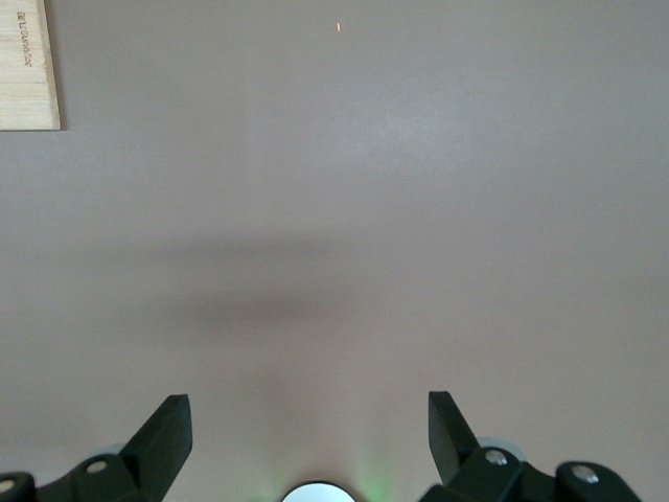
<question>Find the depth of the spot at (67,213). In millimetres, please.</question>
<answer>624 millimeters.</answer>
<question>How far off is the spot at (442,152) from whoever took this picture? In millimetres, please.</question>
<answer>599 millimeters.</answer>
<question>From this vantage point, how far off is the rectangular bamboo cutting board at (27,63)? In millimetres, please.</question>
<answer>570 millimeters.</answer>
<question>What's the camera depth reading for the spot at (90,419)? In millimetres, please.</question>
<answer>690 millimeters.</answer>
